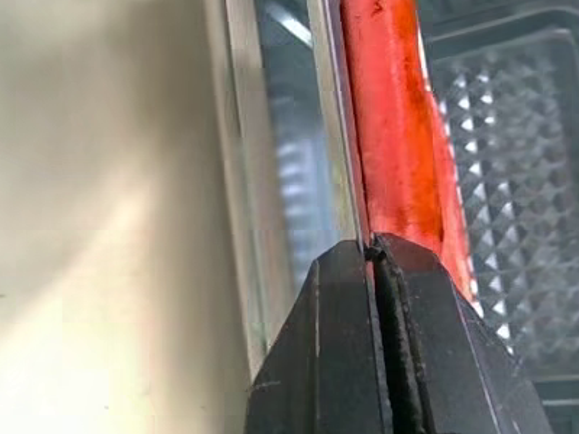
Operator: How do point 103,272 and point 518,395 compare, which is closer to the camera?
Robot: point 518,395
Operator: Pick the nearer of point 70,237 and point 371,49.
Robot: point 371,49
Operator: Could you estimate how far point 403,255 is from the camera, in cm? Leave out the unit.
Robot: 8.4
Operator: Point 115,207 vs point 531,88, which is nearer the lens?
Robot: point 115,207
